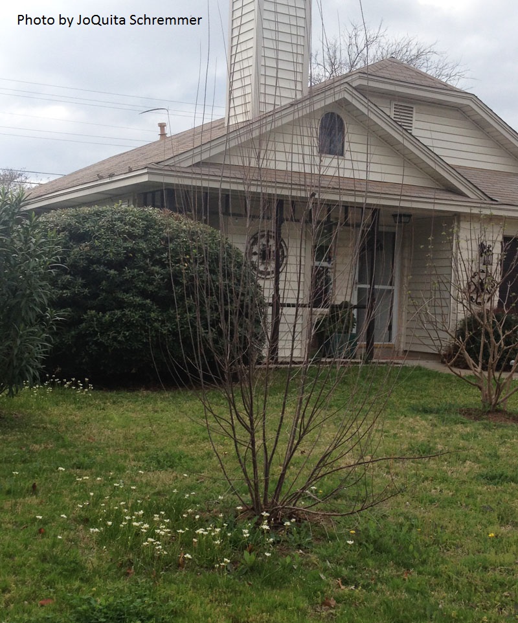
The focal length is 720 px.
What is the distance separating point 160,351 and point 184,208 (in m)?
5.73

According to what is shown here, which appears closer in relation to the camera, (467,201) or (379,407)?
(379,407)

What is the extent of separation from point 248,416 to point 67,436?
343cm

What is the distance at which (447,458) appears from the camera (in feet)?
23.4

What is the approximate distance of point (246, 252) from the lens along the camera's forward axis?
4309 millimetres

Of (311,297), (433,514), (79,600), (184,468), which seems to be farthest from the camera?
(184,468)

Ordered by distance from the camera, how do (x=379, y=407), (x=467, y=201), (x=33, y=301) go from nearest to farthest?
(x=33, y=301) < (x=379, y=407) < (x=467, y=201)

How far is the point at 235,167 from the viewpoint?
39.2ft

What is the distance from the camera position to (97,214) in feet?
35.0

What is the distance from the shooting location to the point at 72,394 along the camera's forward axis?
32.1ft

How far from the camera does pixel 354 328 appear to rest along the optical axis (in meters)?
13.9

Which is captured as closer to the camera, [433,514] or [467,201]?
[433,514]

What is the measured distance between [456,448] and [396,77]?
11618 millimetres

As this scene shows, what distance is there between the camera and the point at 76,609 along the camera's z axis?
3.50 metres

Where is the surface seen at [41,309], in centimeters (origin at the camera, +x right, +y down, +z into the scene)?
(-269, -3, 884)

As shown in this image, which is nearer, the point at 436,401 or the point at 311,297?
the point at 311,297

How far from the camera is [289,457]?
4.73 meters

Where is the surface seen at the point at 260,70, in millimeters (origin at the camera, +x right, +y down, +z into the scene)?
(30, -4433, 13195)

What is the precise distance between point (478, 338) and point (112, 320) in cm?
727

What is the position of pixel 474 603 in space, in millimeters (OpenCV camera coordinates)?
(1209, 1633, 4008)

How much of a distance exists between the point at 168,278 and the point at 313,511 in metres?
6.01

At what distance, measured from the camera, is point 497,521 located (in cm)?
536

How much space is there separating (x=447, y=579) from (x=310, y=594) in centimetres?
88
